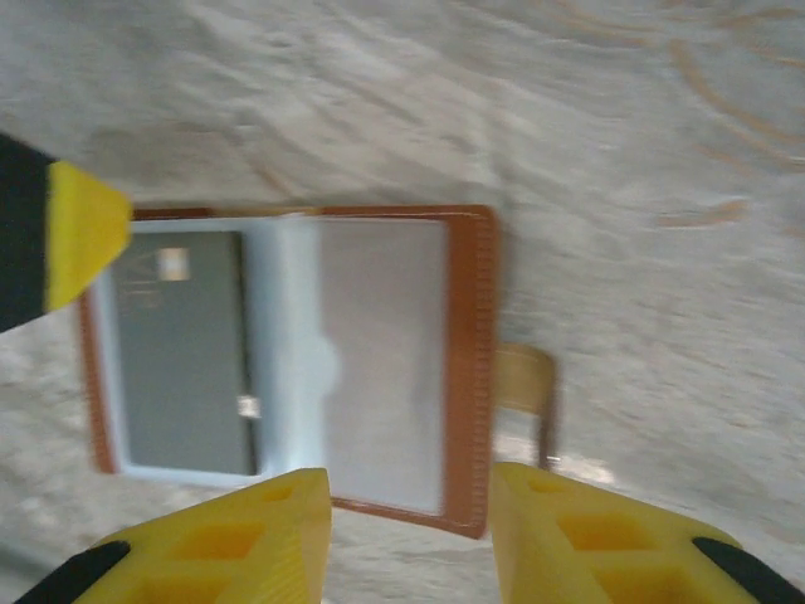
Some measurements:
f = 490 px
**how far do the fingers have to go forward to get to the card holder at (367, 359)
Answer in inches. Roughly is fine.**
3 in

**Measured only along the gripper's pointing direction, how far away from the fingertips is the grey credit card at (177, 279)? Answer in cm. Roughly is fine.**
9 cm

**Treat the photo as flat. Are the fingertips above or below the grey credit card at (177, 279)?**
below

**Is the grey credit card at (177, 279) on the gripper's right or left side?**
left

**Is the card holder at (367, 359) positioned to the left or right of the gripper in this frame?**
left

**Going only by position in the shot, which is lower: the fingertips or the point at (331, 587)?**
the point at (331, 587)

